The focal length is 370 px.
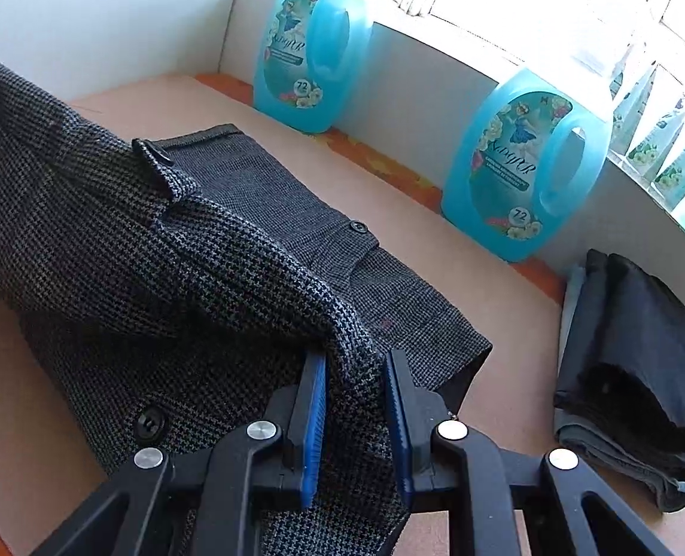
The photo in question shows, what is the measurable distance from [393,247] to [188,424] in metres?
0.29

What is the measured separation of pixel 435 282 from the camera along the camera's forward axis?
1.162 ft

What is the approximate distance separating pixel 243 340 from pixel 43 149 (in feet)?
0.41

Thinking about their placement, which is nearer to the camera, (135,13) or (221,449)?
(221,449)

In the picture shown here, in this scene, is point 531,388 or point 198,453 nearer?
point 198,453

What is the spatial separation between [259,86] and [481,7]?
0.93m

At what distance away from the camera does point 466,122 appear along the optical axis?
1.432 feet

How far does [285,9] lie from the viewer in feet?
1.35

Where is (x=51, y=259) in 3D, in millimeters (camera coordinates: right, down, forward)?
(-116, -6, 114)

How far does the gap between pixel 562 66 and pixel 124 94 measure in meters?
0.59

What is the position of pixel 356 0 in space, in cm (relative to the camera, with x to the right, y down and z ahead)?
(1.6, -36.1, 38.5)

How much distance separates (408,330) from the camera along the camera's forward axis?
0.27 m

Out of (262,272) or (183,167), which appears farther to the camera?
(183,167)

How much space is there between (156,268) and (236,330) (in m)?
0.04

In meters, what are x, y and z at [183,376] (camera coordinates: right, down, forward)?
(-0.059, 0.037, 0.126)

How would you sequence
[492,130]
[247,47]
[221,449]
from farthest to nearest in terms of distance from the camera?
[247,47] → [492,130] → [221,449]

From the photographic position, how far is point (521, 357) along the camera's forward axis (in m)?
0.32

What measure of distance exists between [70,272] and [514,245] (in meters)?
0.44

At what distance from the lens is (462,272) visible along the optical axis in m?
0.38

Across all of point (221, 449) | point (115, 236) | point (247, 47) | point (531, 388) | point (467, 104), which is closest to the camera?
point (221, 449)

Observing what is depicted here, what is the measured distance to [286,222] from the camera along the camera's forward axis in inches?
12.60

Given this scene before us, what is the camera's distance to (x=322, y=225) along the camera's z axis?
1.082ft

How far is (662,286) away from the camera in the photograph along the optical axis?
33.9 cm
